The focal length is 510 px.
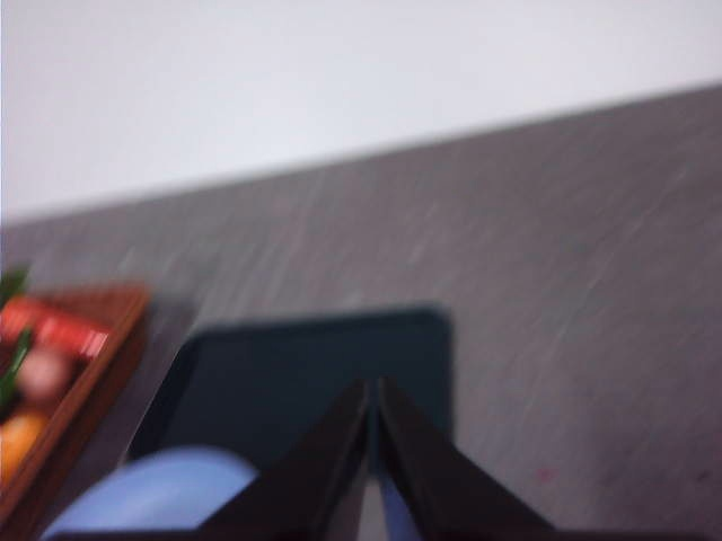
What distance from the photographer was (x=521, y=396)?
1.247 feet

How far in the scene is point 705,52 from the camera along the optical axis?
2.064 feet

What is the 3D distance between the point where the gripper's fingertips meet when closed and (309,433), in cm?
3.4

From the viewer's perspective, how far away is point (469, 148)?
690 mm

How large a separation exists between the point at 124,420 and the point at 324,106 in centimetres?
50.0

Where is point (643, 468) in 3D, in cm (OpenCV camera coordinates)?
(17.1, 12.5, 31.9)

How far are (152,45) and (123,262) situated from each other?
1.020 feet

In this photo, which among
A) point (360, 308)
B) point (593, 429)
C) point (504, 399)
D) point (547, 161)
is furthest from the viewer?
point (547, 161)

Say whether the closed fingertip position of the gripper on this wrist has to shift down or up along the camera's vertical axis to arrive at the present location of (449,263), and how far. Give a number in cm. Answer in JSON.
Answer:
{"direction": "up", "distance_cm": 3.5}

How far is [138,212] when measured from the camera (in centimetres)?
80.0

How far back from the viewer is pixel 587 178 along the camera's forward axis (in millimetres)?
565

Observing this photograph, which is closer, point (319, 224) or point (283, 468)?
point (283, 468)

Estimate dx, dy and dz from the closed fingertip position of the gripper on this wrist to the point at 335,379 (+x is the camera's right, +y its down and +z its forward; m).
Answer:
(-0.030, 0.064, 0.307)

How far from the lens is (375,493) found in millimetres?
352

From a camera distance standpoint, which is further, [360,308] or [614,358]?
[360,308]

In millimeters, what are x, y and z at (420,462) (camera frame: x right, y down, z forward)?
(8, 31, 80)

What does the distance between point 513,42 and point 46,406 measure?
66.4cm

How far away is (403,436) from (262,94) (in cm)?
73.9

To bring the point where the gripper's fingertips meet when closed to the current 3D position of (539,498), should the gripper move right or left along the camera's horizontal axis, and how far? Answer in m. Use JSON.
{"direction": "right", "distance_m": 0.106}

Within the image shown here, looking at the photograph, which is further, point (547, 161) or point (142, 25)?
point (142, 25)

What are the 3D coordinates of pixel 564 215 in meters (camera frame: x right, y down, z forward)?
(0.201, -0.055, 0.526)

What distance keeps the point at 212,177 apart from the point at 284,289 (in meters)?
0.375

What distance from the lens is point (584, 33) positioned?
63.7 centimetres

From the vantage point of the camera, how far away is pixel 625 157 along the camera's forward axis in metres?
0.577

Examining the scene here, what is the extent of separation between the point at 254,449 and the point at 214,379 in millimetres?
94

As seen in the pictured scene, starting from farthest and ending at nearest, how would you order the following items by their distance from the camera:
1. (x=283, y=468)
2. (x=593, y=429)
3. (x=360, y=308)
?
(x=360, y=308) → (x=593, y=429) → (x=283, y=468)

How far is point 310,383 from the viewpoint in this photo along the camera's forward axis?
43.3 cm
